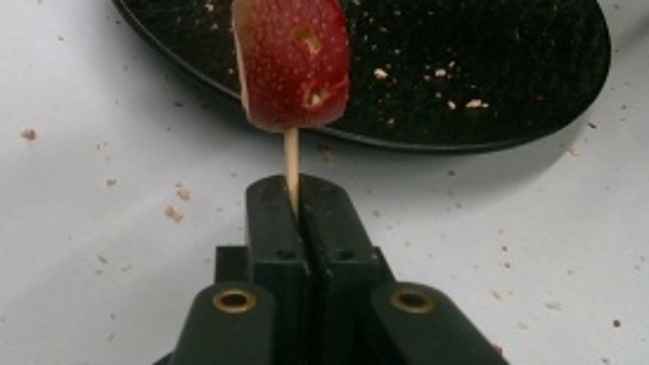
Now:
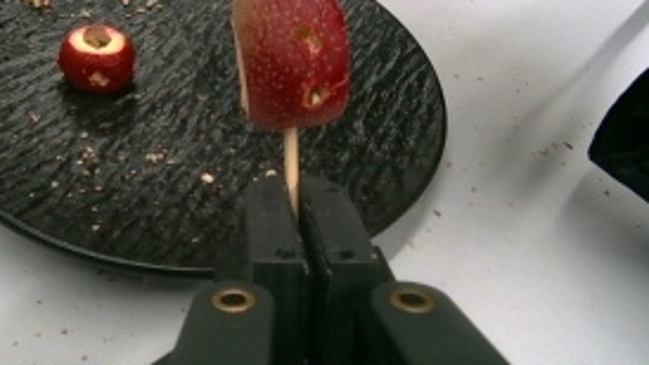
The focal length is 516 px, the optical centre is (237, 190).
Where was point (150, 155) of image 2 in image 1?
hidden
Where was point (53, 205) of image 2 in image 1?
hidden
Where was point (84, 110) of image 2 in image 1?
hidden
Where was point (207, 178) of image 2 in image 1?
[379, 73]
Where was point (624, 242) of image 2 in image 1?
out of view
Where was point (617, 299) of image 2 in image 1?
out of view
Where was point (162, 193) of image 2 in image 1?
hidden
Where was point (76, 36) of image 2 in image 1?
out of view
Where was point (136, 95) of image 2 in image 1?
out of view
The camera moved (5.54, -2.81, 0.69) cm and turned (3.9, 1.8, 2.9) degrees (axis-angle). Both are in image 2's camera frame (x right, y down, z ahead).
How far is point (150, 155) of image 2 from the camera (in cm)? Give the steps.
Same point in image 1: hidden, so can't triangulate
Depth by eye ≈ 19.0 cm
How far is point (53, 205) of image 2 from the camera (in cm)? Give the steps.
Same point in image 1: hidden, so can't triangulate
Depth by eye ≈ 16.0 cm
